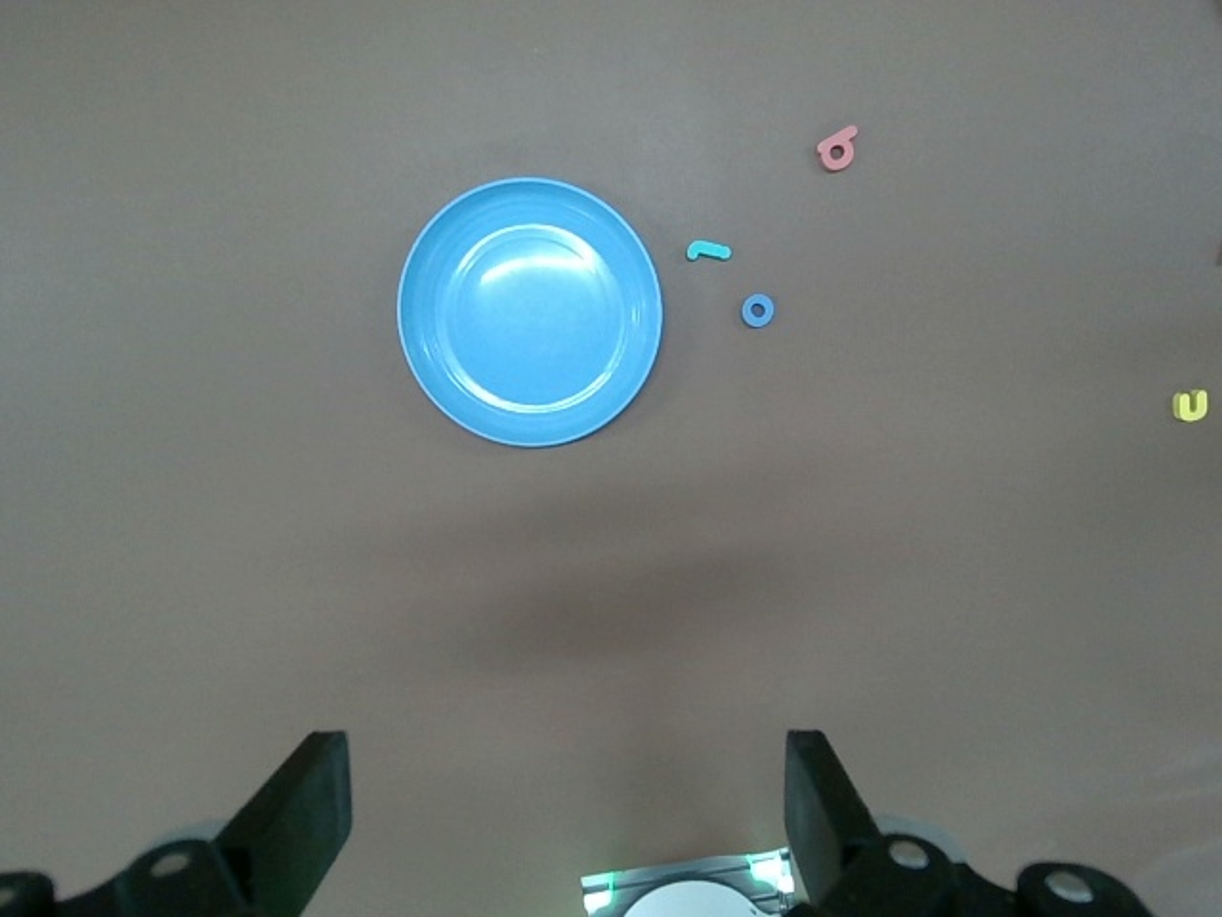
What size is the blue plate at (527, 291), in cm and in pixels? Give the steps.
Physical size ≈ 19.7 cm
Edges: (530, 178), (530, 446)
Size in pixels = 446 − 178 = 268 px
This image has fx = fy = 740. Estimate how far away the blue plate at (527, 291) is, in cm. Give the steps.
Distance from the camera = focal length × physical size ÷ size in pixels = 740 × 19.7 ÷ 268 = 54.4 cm
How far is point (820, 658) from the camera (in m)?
0.636
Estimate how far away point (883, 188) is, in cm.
56.5
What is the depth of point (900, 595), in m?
0.627
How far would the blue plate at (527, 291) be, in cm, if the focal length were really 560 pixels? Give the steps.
Distance from the camera = focal length × physical size ÷ size in pixels = 560 × 19.7 ÷ 268 = 41.2 cm
